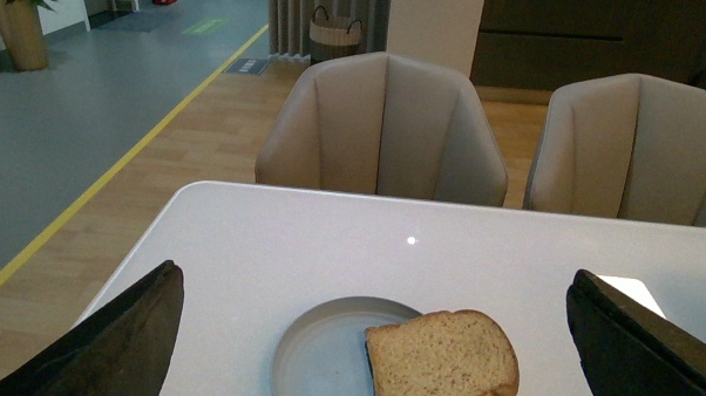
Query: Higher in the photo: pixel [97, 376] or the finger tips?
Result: The finger tips.
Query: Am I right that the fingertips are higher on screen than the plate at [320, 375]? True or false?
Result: True.
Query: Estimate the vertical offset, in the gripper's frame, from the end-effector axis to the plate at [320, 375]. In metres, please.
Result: 0.341 metres down.
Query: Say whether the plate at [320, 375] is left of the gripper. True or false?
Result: True.
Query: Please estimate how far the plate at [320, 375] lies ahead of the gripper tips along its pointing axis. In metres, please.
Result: About 0.238 metres.
